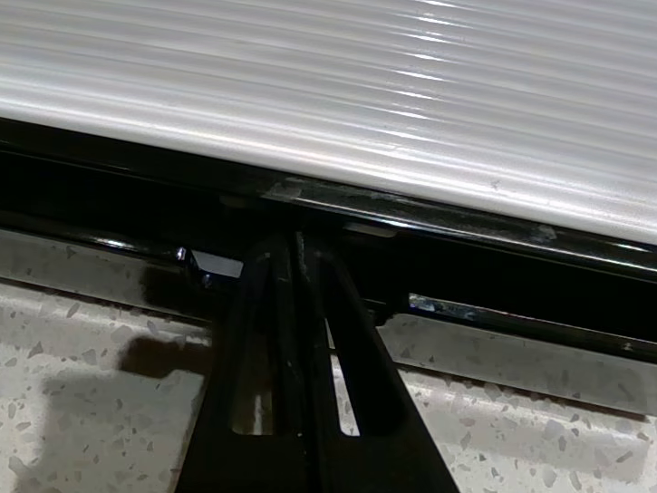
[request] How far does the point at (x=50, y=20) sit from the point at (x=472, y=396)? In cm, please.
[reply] 14.3
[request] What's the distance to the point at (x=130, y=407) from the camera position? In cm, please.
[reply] 15.7
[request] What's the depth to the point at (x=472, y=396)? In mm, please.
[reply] 171
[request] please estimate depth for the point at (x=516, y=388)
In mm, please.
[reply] 173
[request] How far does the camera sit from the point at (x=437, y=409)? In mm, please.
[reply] 168
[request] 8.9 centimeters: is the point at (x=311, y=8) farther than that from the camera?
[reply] yes
